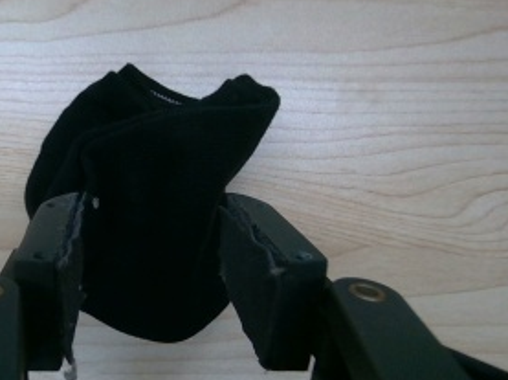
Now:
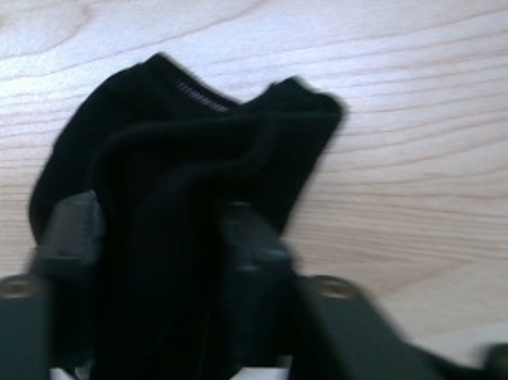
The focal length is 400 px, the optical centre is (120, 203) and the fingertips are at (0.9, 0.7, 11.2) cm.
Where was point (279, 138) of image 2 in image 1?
[228, 129]
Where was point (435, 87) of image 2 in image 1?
[357, 99]
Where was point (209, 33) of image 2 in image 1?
[184, 28]
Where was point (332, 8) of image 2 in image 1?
[283, 23]
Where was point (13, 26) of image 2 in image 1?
out of view
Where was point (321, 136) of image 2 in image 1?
[262, 126]
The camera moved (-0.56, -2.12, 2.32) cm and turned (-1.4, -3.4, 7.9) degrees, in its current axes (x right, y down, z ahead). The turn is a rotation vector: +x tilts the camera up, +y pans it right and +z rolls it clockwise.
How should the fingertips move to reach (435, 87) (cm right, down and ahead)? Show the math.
In image 1: (357, 99)
Lens distortion: small
Corrected for the turn = (357, 99) rotated by (1.4, 3.4, -7.9) degrees = (374, 50)
Disparity in x = 374 - 435 = -61 px
Pixels from centre = 374 - 120 = 254 px
Depth = (focal length * move right - pixels from centre * move ahead) / disparity = (400 * (-0.56) - 254 * 2.32) / (-61) = (-224 - 589.28) / (-61) = -813.28 / (-61) = 13.3 cm
Right of the camera = (x - centre x) * depth / focal length = (435 - 120) * 13.3 / 400 = 10.5 cm
Down from the camera = (y - centre y) * depth / focal length = (87 - 203) * 13.3 / 400 = -3.9 cm
From the fingertips = (right, down, depth) - fingertips = (10.5, -3.9, 13.3) - (0.9, 0.7, 11.2) = (9.6, -4.6, 2.1) cm
Is that point where the fingertips would close? no
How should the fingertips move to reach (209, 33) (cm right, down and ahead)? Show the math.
In image 1: (184, 28)
Lens distortion: small
Corrected for the turn = (184, 28) rotated by (1.4, 3.4, -7.9) degrees = (183, 6)
Disparity in y = 6 - 33 = -27 px
Pixels from centre = 6 - 203 = -197 px
Depth = (focal length * move down - pixels from centre * move ahead) / disparity = (400 * (-2.12) - (-197) * 2.32) / (-27) = (-848 - (-457.04)) / (-27) = -390.96 / (-27) = 14.5 cm
Right of the camera = (x - centre x) * depth / focal length = (209 - 120) * 14.5 / 400 = 3.2 cm
Down from the camera = (y - centre y) * depth / focal length = (33 - 203) * 14.5 / 400 = -6.2 cm
From the fingertips = (right, down, depth) - fingertips = (3.2, -6.2, 14.5) - (0.9, 0.7, 11.2) = (2.3, -6.9, 3.3) cm
Is that point where the fingertips would close? no
